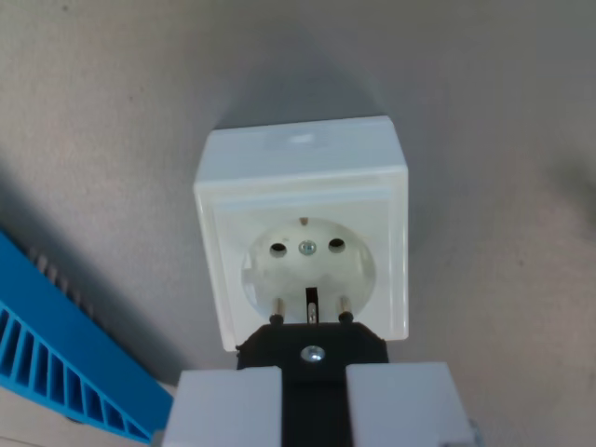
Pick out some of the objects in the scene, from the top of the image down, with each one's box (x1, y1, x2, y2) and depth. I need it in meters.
1. white power socket: [194, 116, 408, 351], 0.158 m
2. blue plastic part: [0, 232, 172, 443], 0.207 m

